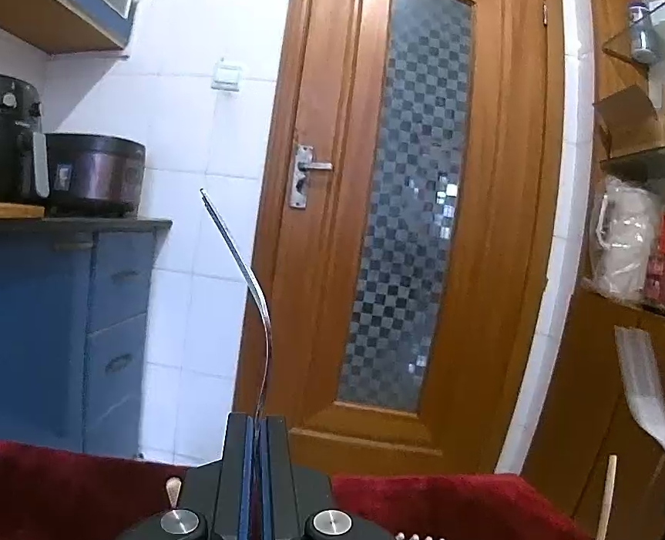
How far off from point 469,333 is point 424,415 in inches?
11.04

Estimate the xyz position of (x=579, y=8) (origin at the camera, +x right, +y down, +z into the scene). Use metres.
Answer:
(0.841, -0.858, 1.239)

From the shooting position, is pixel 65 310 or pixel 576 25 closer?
pixel 65 310

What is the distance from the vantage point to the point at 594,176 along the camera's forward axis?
119.1cm

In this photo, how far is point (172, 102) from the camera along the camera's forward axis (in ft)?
4.252

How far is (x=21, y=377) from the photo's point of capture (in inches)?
27.54

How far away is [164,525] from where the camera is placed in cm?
6.9

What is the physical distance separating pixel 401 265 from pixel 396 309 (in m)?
0.126

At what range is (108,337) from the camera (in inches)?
41.95

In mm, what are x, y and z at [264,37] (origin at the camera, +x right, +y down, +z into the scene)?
(-179, -693, 1285)

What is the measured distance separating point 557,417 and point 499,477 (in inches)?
31.98

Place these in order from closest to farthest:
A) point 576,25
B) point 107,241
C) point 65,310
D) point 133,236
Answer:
point 65,310 < point 107,241 < point 133,236 < point 576,25

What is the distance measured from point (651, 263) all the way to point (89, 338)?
4.246ft

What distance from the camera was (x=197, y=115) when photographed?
51.26 inches

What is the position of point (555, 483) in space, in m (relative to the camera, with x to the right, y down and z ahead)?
(0.600, 0.532, 1.055)

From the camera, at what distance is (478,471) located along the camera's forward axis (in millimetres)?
1381

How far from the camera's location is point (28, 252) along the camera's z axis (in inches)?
26.99

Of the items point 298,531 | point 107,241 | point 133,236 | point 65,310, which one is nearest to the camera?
point 298,531

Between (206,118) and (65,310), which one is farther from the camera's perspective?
(206,118)

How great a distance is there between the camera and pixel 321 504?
8.5 cm

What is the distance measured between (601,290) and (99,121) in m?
1.500

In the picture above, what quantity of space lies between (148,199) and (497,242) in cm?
102.7

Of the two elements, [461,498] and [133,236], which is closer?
[461,498]
